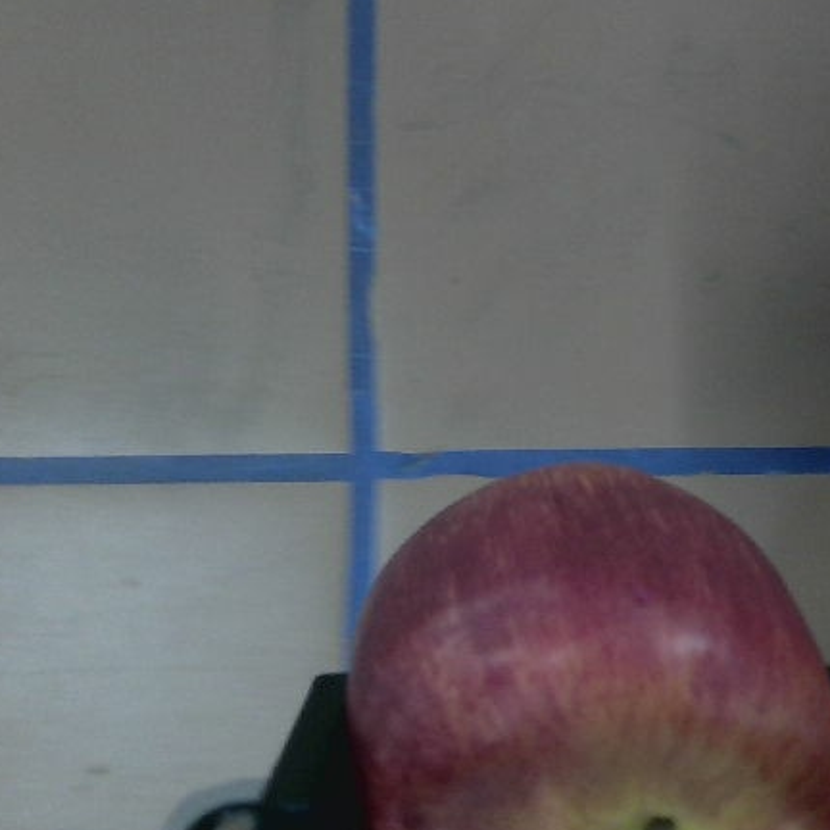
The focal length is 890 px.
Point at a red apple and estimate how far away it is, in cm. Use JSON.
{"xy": [588, 665], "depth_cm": 12.5}
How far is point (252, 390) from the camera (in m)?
0.316
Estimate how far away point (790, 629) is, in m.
0.138
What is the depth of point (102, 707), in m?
0.321
